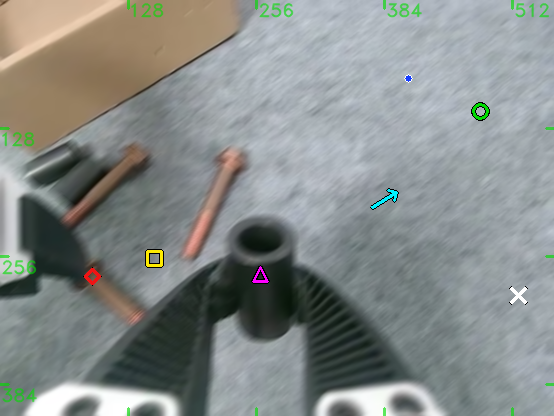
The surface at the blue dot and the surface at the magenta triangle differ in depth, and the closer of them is the surface at the magenta triangle.
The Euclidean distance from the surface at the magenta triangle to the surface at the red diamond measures 16.5 cm.
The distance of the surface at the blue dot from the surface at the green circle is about 5.6 cm.
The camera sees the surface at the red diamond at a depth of 23.1 cm.
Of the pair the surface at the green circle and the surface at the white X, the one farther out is the surface at the green circle.
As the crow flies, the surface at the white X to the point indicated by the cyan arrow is 8.9 cm.
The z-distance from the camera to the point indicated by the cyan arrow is 25.1 cm.
